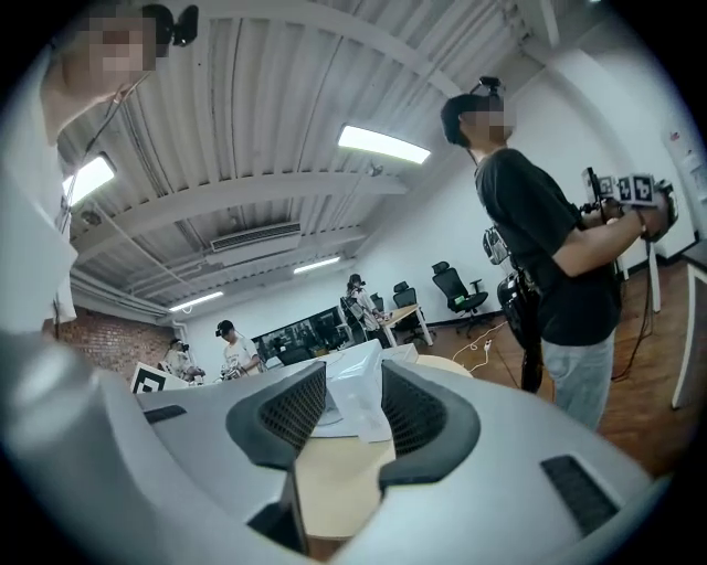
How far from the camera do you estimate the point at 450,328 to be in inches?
109.76

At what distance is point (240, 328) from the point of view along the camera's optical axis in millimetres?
3624

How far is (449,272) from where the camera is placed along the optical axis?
2.564m

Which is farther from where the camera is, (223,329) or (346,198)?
(346,198)

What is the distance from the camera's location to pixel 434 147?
7.037 ft

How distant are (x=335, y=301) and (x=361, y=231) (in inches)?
82.77

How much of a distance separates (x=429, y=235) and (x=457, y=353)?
6.648 feet

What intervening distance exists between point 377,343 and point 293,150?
2156mm

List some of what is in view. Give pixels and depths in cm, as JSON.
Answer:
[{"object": "microwave", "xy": [351, 386], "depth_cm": 41.4}]

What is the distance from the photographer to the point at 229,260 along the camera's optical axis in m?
2.581

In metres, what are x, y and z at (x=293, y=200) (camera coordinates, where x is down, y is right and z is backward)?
(-1.273, -0.918, -2.422)

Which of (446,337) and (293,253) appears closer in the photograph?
(446,337)

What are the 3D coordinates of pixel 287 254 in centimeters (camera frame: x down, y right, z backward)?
(-56.1, -135.9, -342.4)

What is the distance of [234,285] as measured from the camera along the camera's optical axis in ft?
12.092

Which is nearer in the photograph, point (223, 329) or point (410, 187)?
point (223, 329)

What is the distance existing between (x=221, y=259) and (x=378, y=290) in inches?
141.99

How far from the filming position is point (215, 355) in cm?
324.7

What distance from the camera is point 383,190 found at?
259.8 cm
